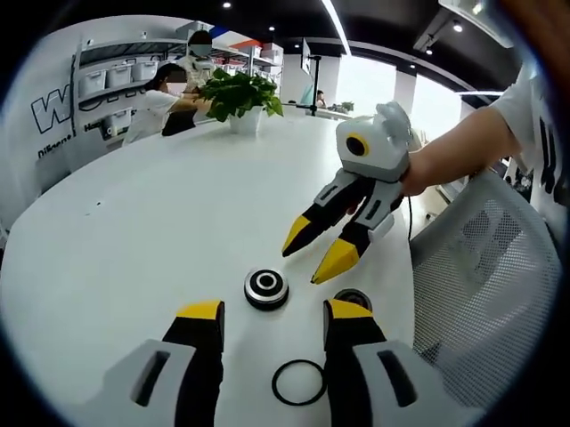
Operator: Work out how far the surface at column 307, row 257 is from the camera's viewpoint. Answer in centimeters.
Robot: 22.4 cm.
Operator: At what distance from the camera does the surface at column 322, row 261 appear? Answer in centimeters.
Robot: 16.3 cm.
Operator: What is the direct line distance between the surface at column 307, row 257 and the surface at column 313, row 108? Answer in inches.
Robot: 77.4 in.
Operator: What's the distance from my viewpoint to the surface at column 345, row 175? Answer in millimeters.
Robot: 217 mm.
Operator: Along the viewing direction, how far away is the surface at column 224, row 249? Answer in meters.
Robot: 0.224 m.
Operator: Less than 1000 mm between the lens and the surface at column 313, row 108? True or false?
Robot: False.
